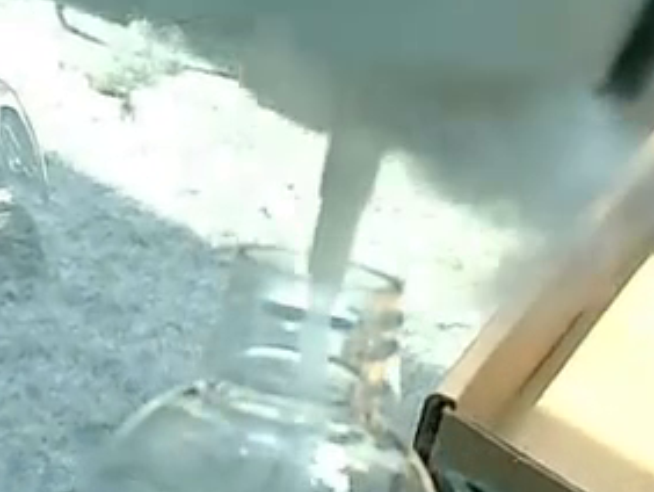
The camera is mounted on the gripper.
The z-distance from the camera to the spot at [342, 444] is 11.1 centimetres.
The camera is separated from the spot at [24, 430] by 25.3 centimetres.
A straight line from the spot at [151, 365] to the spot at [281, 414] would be 16.7 centimetres long.
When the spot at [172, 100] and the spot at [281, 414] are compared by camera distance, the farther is the spot at [172, 100].
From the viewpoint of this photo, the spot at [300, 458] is 11.0 centimetres away.
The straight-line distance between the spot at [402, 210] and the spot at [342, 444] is 22.8 centimetres.
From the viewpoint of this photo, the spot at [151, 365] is 27.3 centimetres away.
